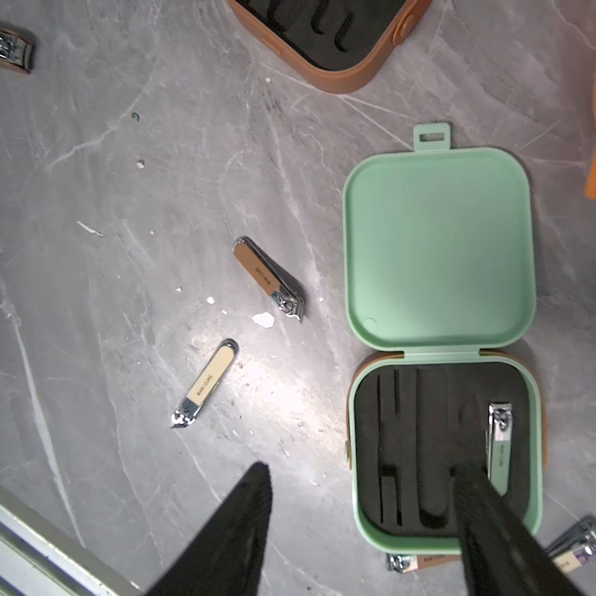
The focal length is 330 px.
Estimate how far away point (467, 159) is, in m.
0.20
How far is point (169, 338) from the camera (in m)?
0.21
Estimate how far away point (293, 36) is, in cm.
19.0
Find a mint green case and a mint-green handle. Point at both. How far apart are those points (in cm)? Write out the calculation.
Mint green case: pixel (438, 226), depth: about 20.2 cm
Mint-green handle: pixel (435, 129), depth: about 19.7 cm
Difference across the image: about 5.3 cm
Depth difference = 20.2 - 19.7 = 0.5 cm
Distance = sqrt(difference across the image^2 + depth difference^2) = sqrt(5.3^2 + 0.5^2) = 5.3 cm
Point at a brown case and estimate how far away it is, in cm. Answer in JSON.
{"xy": [335, 81], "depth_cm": 18.8}
